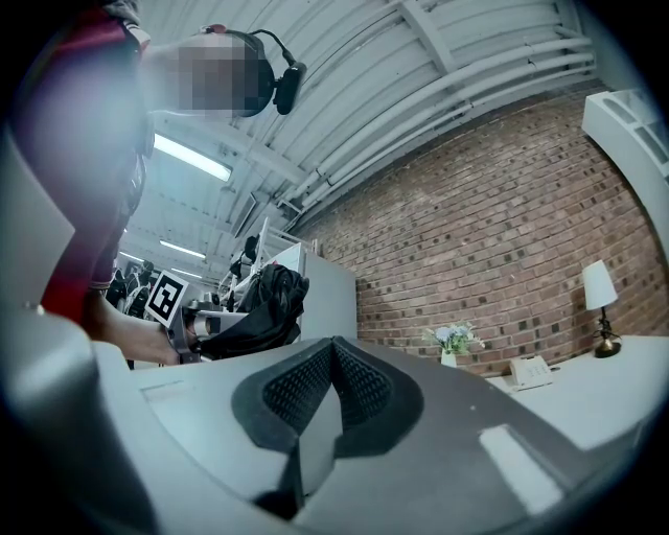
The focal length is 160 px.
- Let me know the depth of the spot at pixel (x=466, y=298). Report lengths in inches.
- 27.5 in
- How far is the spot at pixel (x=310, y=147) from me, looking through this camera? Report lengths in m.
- 1.577 m
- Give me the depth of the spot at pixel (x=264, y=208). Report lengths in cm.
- 207.2 cm
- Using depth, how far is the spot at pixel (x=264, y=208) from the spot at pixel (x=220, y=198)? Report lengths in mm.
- 964 mm
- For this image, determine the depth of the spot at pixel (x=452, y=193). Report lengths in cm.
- 88.5 cm
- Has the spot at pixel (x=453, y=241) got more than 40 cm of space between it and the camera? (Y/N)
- Y
